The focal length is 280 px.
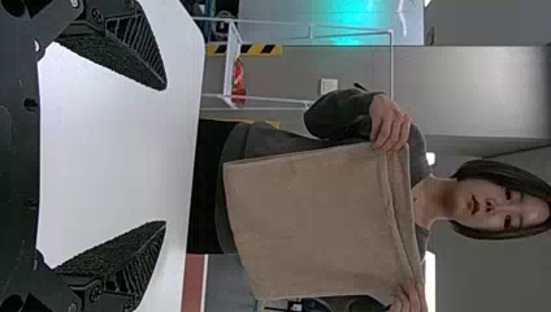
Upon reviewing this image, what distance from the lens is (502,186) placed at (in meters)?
0.679

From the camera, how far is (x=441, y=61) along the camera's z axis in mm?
2053

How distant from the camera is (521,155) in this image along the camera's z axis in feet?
7.212

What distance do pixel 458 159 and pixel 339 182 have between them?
10.490 ft

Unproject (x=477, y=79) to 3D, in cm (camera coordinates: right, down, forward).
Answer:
(144.8, -53.7, 199.8)

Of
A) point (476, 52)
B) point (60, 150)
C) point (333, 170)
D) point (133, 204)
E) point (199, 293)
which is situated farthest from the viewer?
point (199, 293)

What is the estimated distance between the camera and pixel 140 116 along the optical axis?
0.428 metres

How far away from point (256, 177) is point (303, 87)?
167.8cm

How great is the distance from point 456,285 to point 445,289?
30.0 centimetres

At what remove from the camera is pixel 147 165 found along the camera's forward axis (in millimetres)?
448

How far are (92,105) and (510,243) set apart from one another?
9.867 ft

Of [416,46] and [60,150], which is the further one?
[416,46]

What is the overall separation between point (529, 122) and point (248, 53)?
207.1cm

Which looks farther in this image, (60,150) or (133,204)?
(133,204)

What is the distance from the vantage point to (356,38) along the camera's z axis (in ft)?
7.081

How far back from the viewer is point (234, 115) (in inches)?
85.77

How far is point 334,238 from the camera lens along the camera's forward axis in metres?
0.605

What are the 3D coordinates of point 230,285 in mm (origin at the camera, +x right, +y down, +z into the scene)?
(-653, 1900, 4077)

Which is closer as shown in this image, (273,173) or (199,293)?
(273,173)

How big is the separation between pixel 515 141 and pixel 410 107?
76.1 cm

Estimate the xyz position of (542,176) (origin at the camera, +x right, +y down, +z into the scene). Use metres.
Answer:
(1.916, 0.153, 2.001)

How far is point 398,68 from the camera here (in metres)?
2.085

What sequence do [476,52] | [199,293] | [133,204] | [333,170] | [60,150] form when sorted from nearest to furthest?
[60,150] < [133,204] < [333,170] < [476,52] < [199,293]
